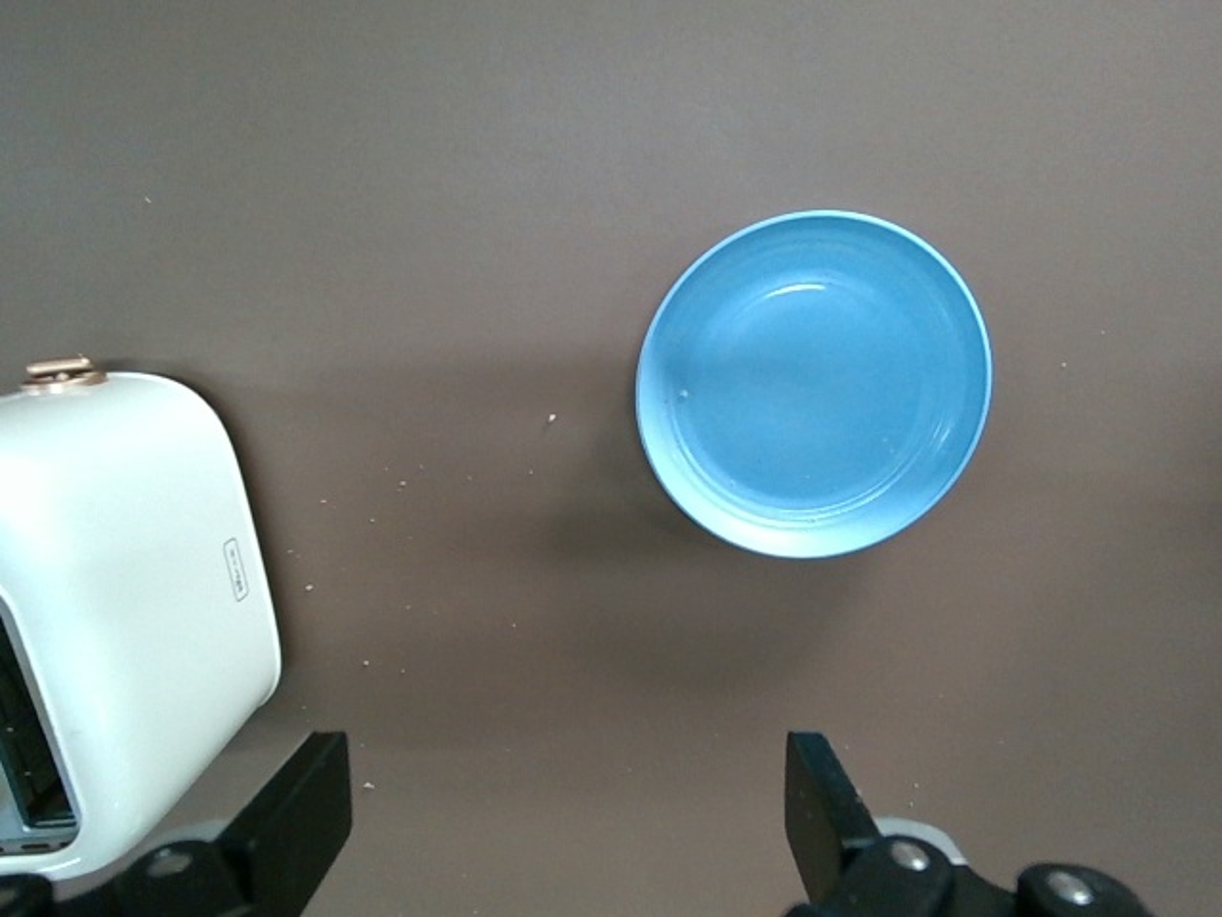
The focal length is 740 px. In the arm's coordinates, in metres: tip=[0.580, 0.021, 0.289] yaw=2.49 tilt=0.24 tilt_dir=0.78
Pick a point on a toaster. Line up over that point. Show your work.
Toaster: at (115, 614)
Where the gripper would land: (616, 413)
Gap right in the image: about -0.227 m
Gap up in the image: about -0.056 m
Image right, in the arm's axes = (cos(yaw), sin(yaw)) = (cos(2.49), sin(2.49)) = (-0.795, 0.606)
Image up, in the arm's axes = (-sin(yaw), cos(yaw)) = (-0.606, -0.795)
Move = gap right * image right + gap up * image up = -0.227 * (-0.795, 0.606) + (-0.056) * (-0.606, -0.795) = (0.214, -0.093) m
Target = tip + move = (0.580, 0.021) + (0.214, -0.093) = (0.794, -0.072) m
Distance to move = sqrt(0.214^2 + (-0.093)^2) = 0.233 m
Lined up already (within 0.02 m)? 0.233 >= 0.02, so no
